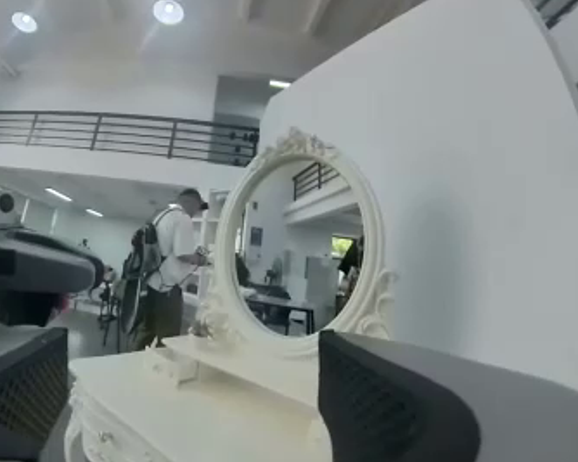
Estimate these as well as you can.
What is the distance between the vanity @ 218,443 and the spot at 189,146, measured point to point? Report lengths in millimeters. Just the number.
4172
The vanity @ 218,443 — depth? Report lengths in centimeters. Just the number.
49.0
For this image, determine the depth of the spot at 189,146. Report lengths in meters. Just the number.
3.917
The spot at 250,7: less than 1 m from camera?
no
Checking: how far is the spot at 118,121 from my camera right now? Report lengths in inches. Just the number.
136.8
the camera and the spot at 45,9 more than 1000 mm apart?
yes
